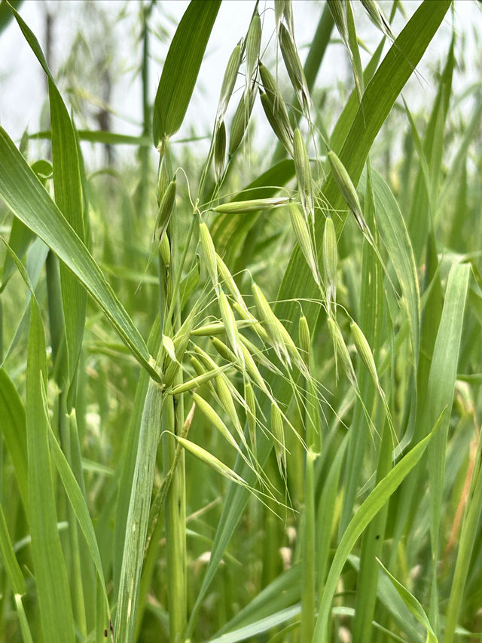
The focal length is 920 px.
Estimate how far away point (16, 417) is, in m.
0.31
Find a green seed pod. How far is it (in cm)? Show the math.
Position in the image: (330, 260)
Edges: (329, 216), (330, 304)
Apparent span = √((330 − 329)² + (304 − 216)²) = 88 px
Physical span ≈ 2.3 cm
Distance = focal length × physical span ÷ apparent span = 920 × 2.3 ÷ 88 = 24.0 cm
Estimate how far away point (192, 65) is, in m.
0.24
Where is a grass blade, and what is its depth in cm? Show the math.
Position in the image: (44, 502)
Edges: (32, 297), (56, 641)
Apparent span = √((56 − 32)² + (641 − 297)²) = 345 px
Physical span ≈ 10.2 cm
Distance = focal length × physical span ÷ apparent span = 920 × 10.2 ÷ 345 = 27.2 cm
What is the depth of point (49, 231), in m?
0.23
